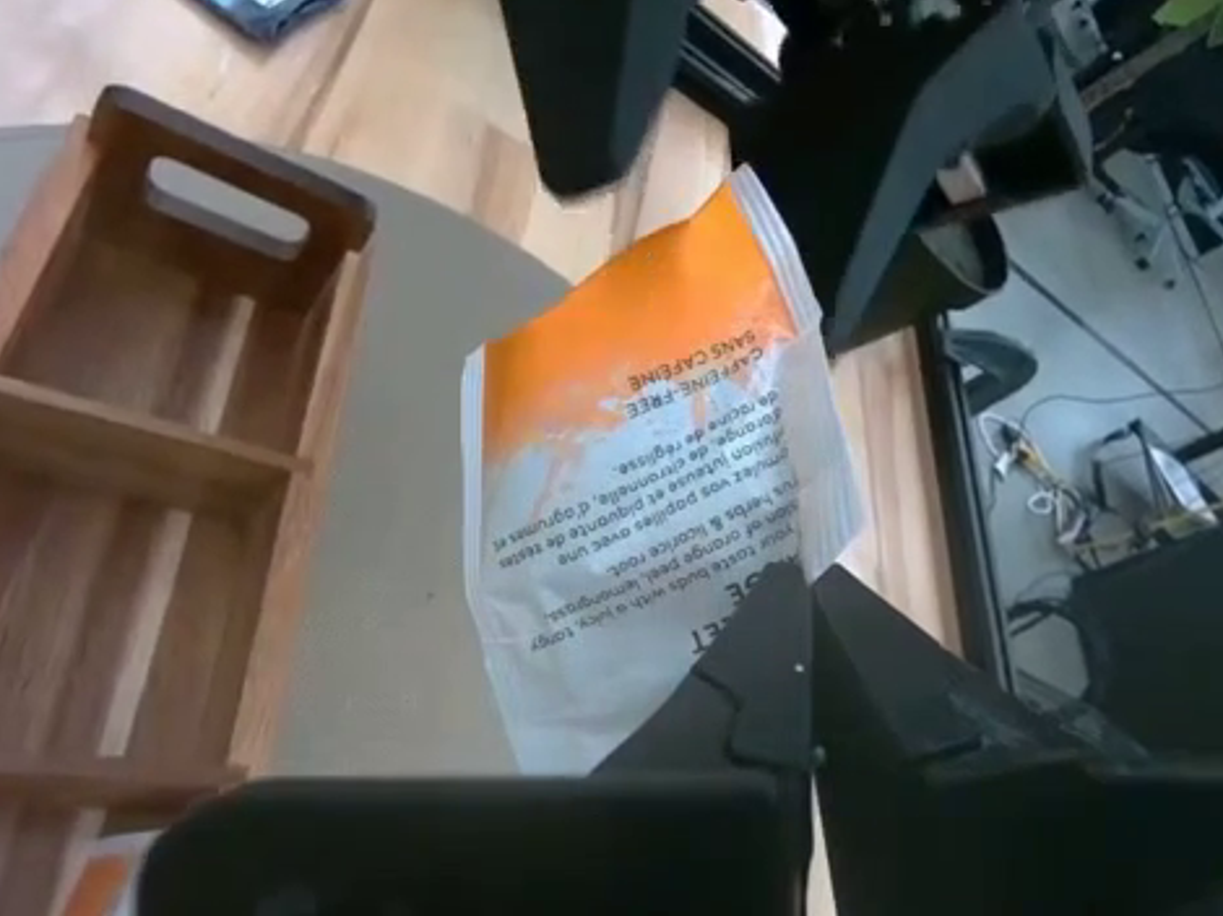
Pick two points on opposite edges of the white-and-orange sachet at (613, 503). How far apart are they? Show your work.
Physical size ≈ 6.1 cm
Edge pixels: (470, 603), (823, 359)
Apparent size = √((823 − 470)² + (603 − 359)²) = 429 px
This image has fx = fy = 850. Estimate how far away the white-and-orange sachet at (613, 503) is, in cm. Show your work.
Depth = focal length × physical size ÷ apparent size = 850 × 6.1 ÷ 429 = 12.1 cm
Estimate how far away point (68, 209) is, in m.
0.21
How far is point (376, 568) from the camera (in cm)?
27.2
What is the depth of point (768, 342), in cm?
12.0
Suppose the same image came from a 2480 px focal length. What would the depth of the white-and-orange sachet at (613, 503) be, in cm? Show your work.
Depth = focal length × physical size ÷ apparent size = 2480 × 6.1 ÷ 429 = 35.3 cm
